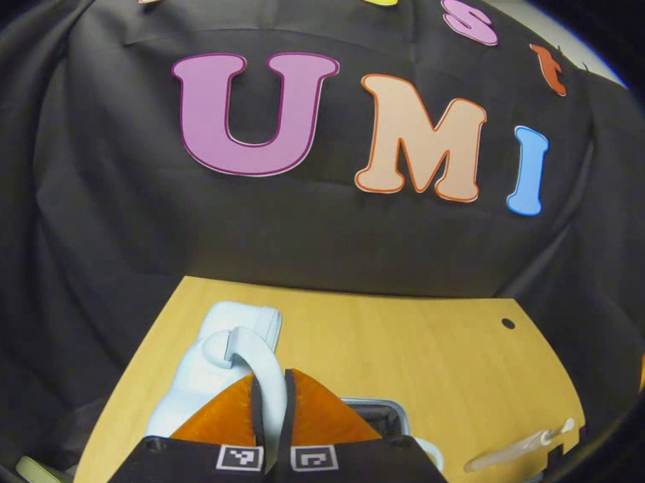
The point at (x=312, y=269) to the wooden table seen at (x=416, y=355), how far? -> 33.4 centimetres
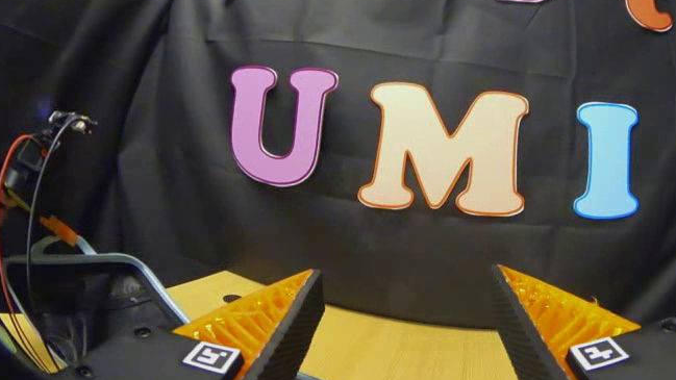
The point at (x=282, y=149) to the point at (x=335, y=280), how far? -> 37.9 centimetres
